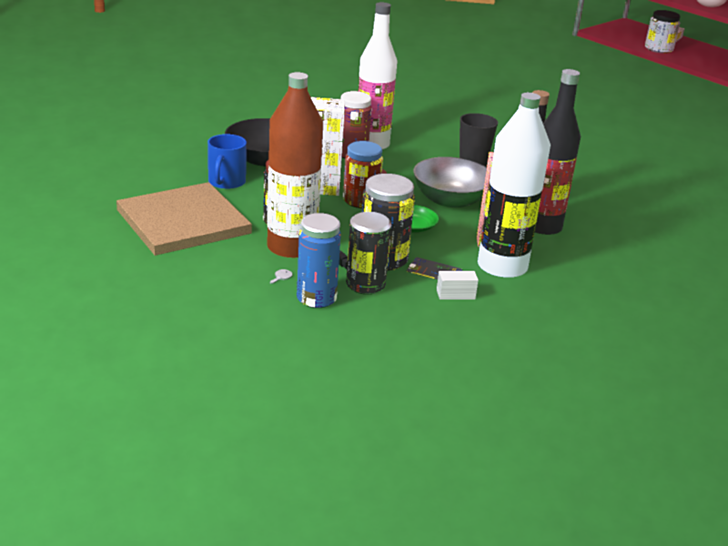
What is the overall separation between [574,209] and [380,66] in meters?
0.487

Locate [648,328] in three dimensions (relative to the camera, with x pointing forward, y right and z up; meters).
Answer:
(1.567, 0.456, -0.090)

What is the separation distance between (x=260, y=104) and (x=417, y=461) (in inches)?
48.21

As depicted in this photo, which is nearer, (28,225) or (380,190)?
(380,190)

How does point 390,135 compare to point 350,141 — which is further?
point 390,135

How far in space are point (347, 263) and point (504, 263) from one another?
26.8 centimetres

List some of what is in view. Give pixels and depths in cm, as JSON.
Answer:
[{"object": "jar", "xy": [356, 119], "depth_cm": 198.2}, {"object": "cup", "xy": [477, 136], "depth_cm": 196.3}]

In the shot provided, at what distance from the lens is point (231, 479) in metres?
1.212

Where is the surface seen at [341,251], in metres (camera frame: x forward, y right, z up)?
(1.673, -0.038, 0.037)

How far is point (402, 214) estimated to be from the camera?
1609 mm

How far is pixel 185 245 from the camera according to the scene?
167.6 centimetres

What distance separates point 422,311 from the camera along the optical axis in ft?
5.132

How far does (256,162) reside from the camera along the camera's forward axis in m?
1.946

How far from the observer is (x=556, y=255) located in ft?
5.748

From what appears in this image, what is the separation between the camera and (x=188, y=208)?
1.761 meters

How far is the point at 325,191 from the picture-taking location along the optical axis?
1887mm

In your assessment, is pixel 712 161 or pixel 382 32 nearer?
pixel 382 32

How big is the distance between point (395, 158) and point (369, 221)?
0.531m
